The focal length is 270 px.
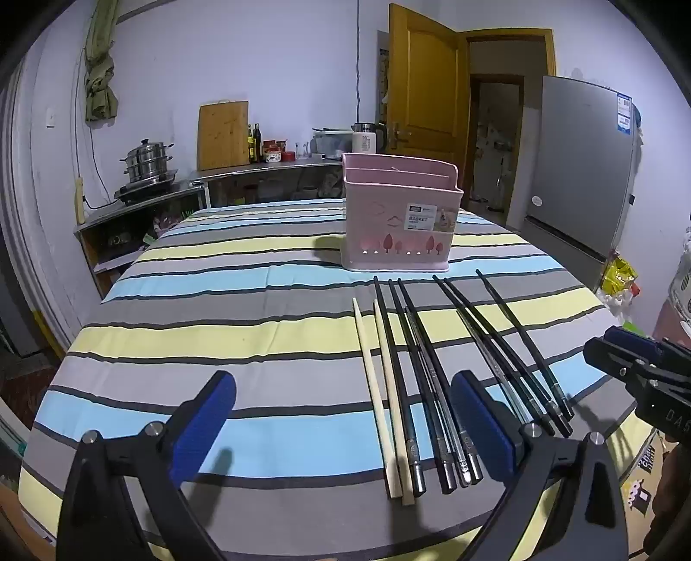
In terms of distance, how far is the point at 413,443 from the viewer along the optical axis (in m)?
0.149

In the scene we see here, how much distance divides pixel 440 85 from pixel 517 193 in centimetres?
172.5

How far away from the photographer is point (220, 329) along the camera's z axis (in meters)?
0.235

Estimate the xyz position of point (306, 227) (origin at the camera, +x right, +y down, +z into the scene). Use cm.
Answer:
(-6.1, -12.2, 45.3)

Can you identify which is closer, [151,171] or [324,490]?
[324,490]

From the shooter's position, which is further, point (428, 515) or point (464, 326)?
point (464, 326)

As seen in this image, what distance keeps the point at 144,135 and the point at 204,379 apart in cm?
173.6

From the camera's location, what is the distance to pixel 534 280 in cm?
31.8

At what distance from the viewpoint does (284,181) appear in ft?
5.169

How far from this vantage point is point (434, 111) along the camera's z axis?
1.496 m

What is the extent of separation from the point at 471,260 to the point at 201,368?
372 millimetres

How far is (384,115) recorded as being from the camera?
156.0 cm

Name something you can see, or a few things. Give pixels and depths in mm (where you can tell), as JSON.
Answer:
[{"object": "yellow door", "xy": [423, 86], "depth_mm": 1352}, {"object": "counter", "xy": [172, 194], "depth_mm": 978}, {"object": "fridge", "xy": [582, 163]}, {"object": "pink utensil basket", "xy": [399, 215], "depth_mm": 297}]

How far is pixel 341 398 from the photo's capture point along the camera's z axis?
18.0 cm

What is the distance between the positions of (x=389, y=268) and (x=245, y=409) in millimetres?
238

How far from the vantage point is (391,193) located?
279 millimetres

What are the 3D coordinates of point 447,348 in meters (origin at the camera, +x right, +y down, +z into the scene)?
(0.095, 0.046, 0.222)
